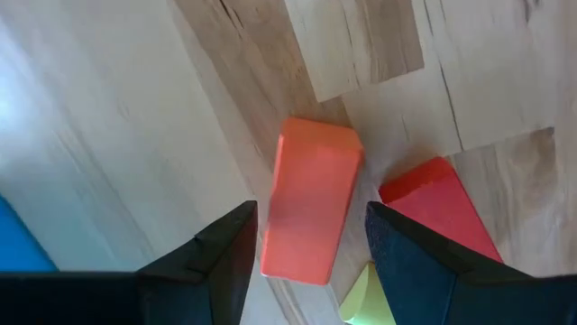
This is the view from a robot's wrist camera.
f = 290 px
Input: If pixels are streamed from the bottom row upward, does the red block at (440, 209) arrive before the yellow-green block at (369, 299)?
Output: No
Input: In Hebrew reading order, which of the red block at (440, 209) or the orange-red bar at (310, 212) would be read last?
Output: The orange-red bar
Input: In standard pixel coordinates, does the red block at (440, 209) have a larger x-coordinate than the orange-red bar at (310, 212)?
Output: Yes
Input: If you swept your eyes down from the top edge of the picture, which of the yellow-green block at (369, 299) or the orange-red bar at (310, 212) would you come to first?
Output: The orange-red bar
